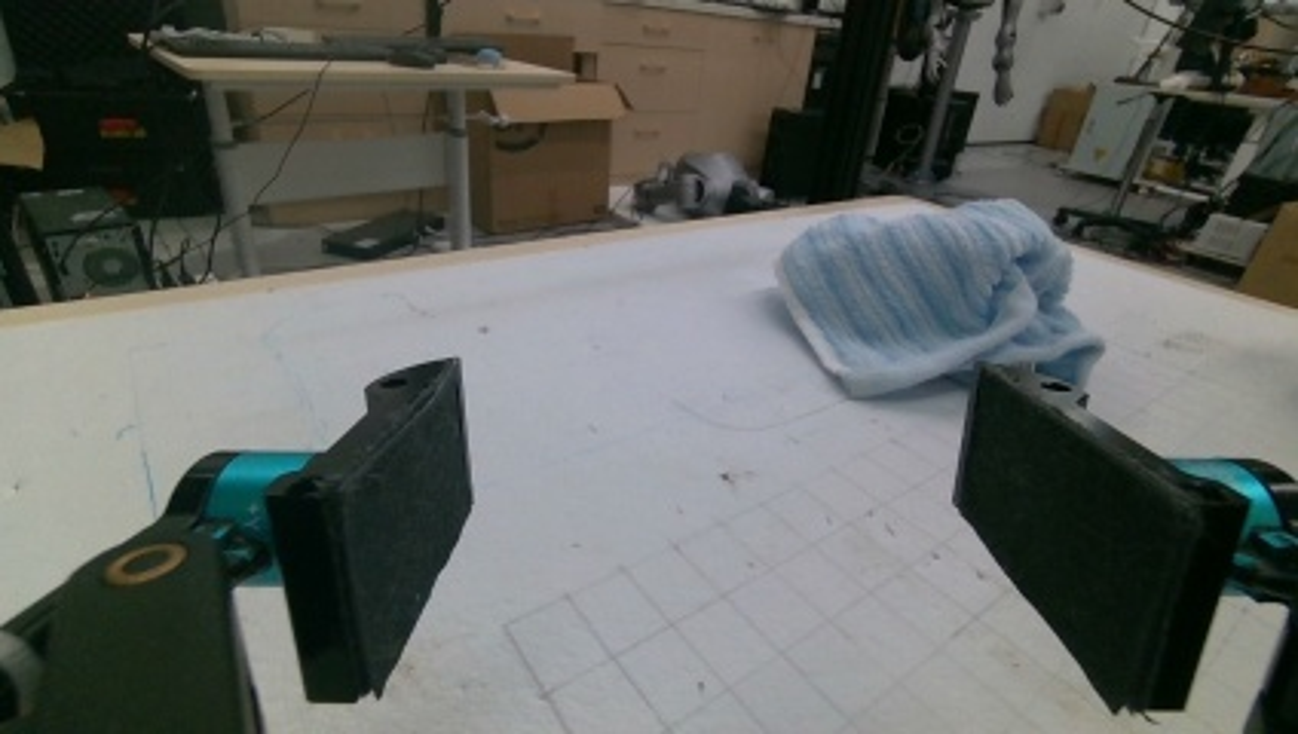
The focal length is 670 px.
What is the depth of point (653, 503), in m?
0.228
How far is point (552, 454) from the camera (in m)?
0.247
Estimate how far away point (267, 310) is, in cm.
33.2
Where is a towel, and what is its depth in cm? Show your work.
Position in the image: (935, 289)
Endpoints: (789, 304), (1067, 291)
Apparent size = √((1067 - 789)² + (304 - 291)²) = 278 px
Actual size ≈ 13.8 cm
Depth = focal length × actual size / apparent size = 670 × 13.8 / 278 = 33.3 cm
